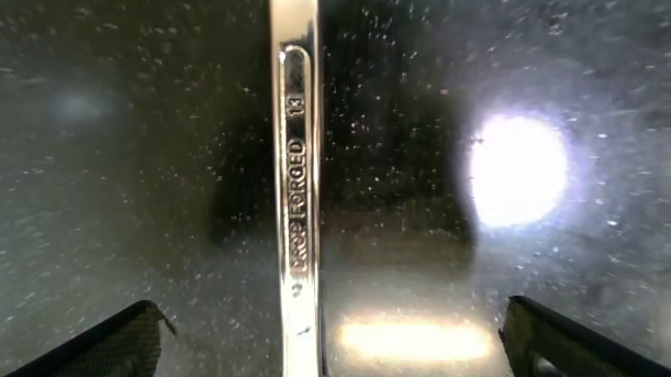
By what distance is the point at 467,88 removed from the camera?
0.097 m

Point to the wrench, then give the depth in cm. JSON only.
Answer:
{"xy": [298, 179], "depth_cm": 10.7}

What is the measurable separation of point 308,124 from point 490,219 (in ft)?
0.204

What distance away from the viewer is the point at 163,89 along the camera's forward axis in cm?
10.0

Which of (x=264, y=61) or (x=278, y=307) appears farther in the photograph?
(x=278, y=307)

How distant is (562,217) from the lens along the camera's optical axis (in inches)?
4.32

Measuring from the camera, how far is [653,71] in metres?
0.095

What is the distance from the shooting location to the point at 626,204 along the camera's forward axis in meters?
0.108

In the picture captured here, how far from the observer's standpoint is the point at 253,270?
0.398ft

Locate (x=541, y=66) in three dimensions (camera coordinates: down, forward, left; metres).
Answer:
(-0.032, 0.095, -0.054)

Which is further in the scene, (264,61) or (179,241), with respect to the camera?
(179,241)

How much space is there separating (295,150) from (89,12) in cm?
6.7

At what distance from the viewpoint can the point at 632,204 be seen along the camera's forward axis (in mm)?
108

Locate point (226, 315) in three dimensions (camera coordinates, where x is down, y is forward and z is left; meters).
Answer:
(0.046, 0.127, 0.039)

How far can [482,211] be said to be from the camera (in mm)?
109

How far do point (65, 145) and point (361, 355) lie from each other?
0.405ft
